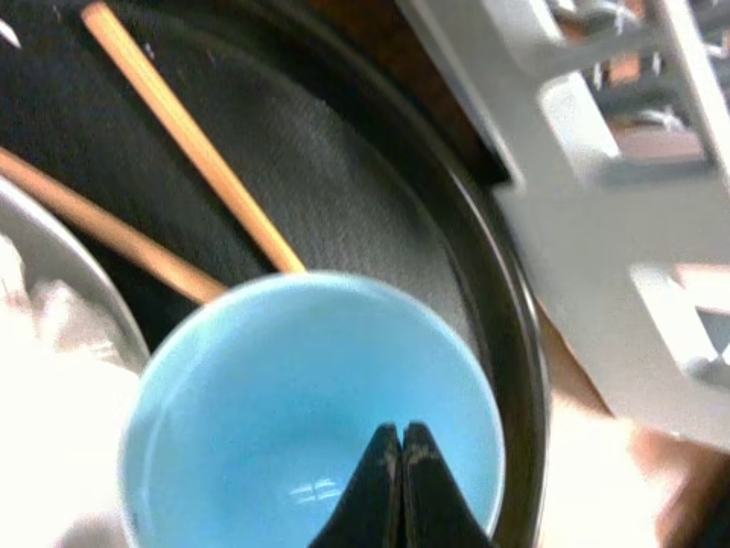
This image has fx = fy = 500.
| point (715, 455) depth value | 11.8 inches |
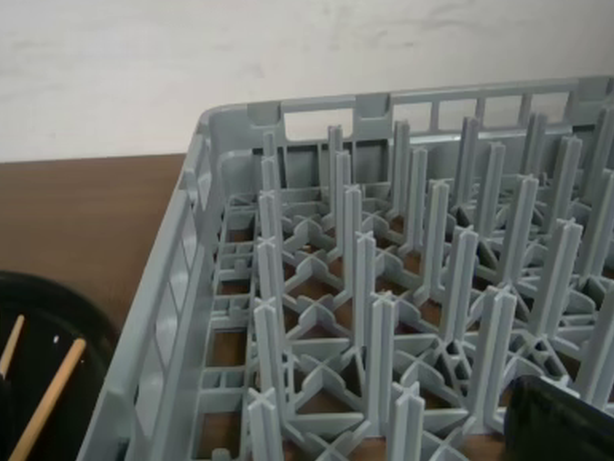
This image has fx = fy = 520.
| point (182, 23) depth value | 21.8 inches |
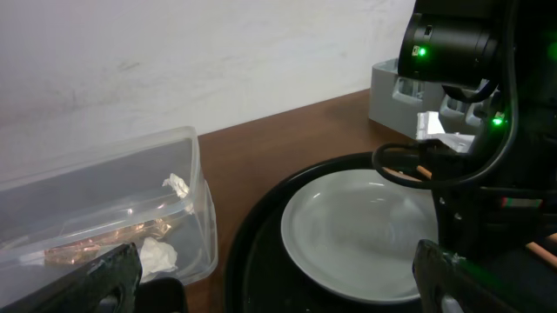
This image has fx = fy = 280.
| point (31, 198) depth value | 15.0 inches |
